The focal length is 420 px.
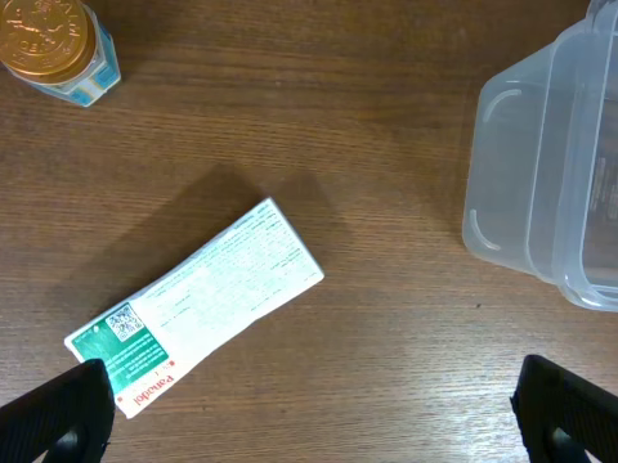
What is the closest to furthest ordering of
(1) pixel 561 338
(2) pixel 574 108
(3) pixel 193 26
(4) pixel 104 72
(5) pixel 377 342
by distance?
(2) pixel 574 108
(4) pixel 104 72
(3) pixel 193 26
(5) pixel 377 342
(1) pixel 561 338

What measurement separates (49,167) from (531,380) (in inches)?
9.14

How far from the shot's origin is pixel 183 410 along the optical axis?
9.32 inches

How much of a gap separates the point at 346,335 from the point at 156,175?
0.142 m

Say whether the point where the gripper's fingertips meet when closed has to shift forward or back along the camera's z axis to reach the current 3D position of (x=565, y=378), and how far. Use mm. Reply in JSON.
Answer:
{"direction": "back", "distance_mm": 17}

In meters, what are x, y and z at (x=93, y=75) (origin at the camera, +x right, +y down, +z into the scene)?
(-0.096, -0.070, 0.188)

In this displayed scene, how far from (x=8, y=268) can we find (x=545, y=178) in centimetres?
27.2

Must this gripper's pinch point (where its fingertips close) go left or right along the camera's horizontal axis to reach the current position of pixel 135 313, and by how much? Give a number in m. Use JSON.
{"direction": "left", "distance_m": 0.083}

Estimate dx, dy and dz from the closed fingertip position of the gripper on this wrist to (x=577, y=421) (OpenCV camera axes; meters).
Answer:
(0.047, 0.000, -0.022)

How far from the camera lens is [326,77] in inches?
9.40

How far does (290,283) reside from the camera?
21.1cm

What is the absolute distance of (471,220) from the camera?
0.259 m

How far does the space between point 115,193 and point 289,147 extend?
0.097m

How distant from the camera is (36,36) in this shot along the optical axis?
16.6 centimetres

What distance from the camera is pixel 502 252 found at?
239mm

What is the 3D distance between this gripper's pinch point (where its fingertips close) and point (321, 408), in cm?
17.2

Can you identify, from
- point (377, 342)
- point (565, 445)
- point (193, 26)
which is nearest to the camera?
point (565, 445)

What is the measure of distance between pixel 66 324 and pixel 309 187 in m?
0.151

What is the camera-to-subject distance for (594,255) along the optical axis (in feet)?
0.908

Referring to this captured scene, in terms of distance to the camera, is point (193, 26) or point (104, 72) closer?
point (104, 72)

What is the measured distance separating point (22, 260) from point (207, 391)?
120mm

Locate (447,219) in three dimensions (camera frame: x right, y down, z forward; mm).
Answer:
(86, -8, 257)

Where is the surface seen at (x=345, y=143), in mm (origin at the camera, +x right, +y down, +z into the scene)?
(21, -51, 243)

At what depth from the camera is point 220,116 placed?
23.0 centimetres

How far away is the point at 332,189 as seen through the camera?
0.799 ft

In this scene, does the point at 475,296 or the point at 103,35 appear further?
the point at 475,296

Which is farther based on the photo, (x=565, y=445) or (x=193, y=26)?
(x=193, y=26)
